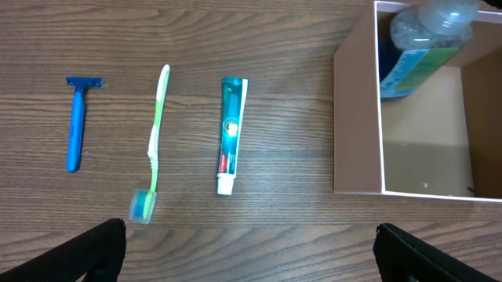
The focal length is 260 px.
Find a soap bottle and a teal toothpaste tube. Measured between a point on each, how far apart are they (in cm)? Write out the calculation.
Soap bottle: at (431, 31), depth ≈ 22.3 cm
Teal toothpaste tube: at (234, 85), depth ≈ 31.8 cm
Offset in the image plane ≈ 18.4 cm
Depth offset = 31.8 − 22.3 = 9.5 cm
Straight-line distance = √(offset in the image plane² + depth offset²) = √(18.4² + 9.5²) = 20.7 cm
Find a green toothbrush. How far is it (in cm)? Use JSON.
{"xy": [145, 196], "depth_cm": 28.0}
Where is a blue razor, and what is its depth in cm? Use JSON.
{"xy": [82, 83], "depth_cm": 30.0}
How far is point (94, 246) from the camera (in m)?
0.077
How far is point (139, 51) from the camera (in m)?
0.325
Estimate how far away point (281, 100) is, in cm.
32.7
